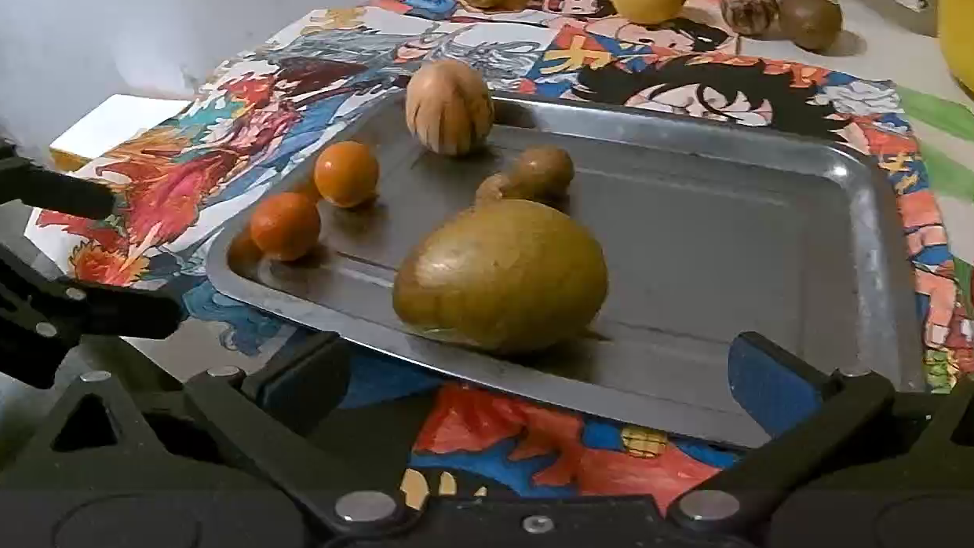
Q1. Given that the metal tray near <737, 228> won't move, must the large yellow-green fruit near <501, 275> go left or right to reach it?
(1) left
(2) right
A1. 2

Q2. The striped round fruit near <450, 108> doesn't move, so does the large yellow-green fruit near <501, 275> have to travel farther from the camera or closer to the camera to get to it?
(1) closer
(2) farther
A2. 2

Q3. to bring the large yellow-green fruit near <501, 275> to the metal tray near <737, 228>, closer to camera or farther from camera?
(1) closer
(2) farther
A3. 2

